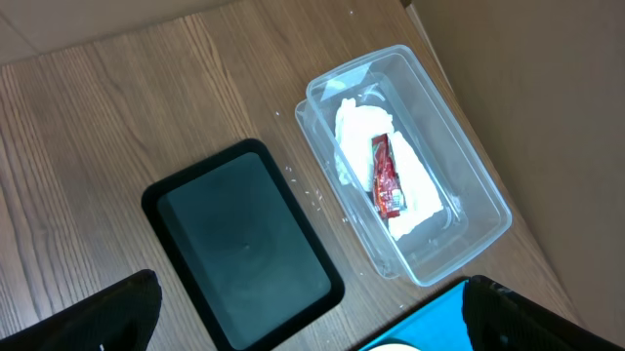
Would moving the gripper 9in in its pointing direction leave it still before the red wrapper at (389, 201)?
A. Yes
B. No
A
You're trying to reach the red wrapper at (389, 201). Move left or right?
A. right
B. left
A
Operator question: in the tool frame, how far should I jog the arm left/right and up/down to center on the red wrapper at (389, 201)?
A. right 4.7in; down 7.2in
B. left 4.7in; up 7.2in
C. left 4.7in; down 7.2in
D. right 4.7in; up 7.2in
A
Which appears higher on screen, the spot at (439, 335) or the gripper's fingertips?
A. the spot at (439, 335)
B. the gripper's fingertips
B
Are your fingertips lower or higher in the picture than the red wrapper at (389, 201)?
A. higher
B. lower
B
